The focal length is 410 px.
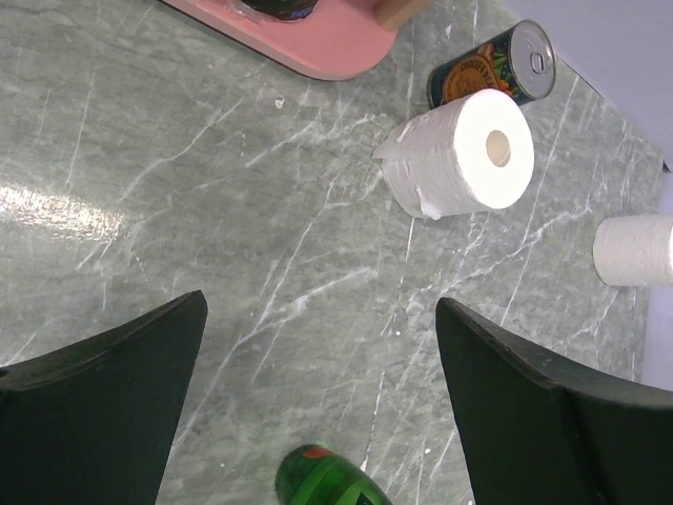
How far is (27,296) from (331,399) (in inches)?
10.29

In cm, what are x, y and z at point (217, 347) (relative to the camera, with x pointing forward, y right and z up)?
(33.8, -9.7, -7.6)

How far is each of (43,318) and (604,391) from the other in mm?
321

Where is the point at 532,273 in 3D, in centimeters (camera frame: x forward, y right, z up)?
(56.6, 27.3, -2.5)

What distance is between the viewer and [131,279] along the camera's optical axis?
12.02 inches

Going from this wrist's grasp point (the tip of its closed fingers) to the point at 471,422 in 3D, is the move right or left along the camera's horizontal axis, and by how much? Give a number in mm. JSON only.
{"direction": "right", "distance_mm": 43}

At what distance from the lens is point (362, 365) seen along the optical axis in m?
0.414

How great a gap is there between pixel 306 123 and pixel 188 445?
0.295 meters

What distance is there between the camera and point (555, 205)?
60.0 cm

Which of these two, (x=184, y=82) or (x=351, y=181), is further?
(x=351, y=181)

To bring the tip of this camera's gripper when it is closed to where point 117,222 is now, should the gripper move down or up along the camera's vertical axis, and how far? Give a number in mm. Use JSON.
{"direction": "up", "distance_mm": 42}

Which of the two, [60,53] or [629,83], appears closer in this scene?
[60,53]

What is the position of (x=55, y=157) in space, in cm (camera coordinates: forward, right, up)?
(28.1, -19.3, 6.7)

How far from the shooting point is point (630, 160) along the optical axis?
726 mm

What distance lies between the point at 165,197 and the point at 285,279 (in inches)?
4.78

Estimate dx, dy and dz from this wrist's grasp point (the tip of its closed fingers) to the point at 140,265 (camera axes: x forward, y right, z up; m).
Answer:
(0.159, -0.141, 0.010)

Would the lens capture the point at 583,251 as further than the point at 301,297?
Yes

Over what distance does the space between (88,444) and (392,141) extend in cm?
38.4

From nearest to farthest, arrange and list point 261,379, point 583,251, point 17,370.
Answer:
point 17,370 < point 261,379 < point 583,251

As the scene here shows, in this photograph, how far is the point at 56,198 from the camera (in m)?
0.281

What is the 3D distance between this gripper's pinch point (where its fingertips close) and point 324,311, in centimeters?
24.5

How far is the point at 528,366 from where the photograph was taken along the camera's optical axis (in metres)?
0.084

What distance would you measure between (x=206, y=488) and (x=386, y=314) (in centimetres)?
22.6

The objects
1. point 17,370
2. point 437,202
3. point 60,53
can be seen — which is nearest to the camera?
point 17,370

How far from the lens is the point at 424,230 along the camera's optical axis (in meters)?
0.460

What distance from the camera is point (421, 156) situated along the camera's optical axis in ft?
1.243

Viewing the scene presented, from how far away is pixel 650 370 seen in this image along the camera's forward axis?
761mm
